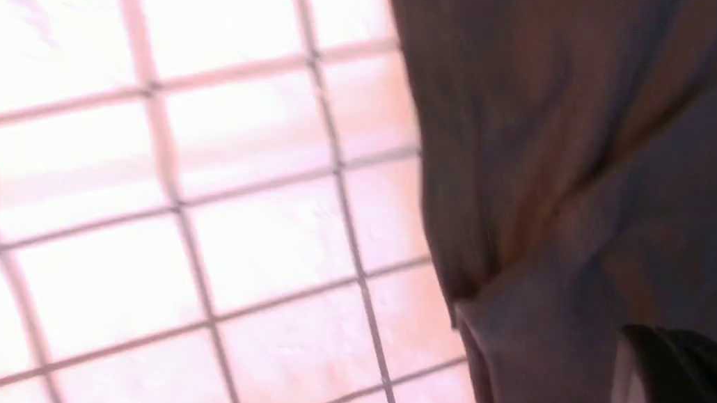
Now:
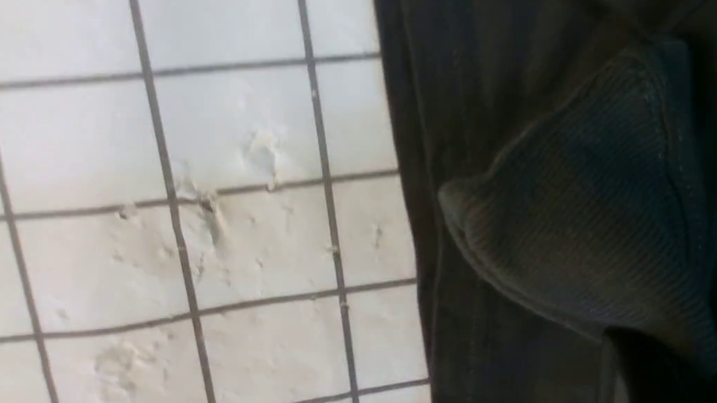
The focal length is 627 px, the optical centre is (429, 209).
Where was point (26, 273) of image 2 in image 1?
out of view
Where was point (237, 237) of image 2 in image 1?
out of view
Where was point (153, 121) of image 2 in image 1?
out of view
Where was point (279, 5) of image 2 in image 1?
out of view
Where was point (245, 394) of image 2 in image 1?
[185, 54]
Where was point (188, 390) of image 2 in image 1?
[117, 49]
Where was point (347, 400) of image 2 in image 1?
[305, 61]
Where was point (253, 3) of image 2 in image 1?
out of view
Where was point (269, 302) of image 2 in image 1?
out of view
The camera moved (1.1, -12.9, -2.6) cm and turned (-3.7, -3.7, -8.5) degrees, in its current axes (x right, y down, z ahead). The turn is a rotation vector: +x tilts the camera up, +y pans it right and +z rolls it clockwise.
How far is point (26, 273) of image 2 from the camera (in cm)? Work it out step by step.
Match in image 1: out of view, so can't triangulate
Depth ≈ 19.2 cm
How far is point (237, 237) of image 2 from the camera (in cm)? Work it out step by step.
Match in image 1: out of view, so can't triangulate
Depth ≈ 20.0 cm
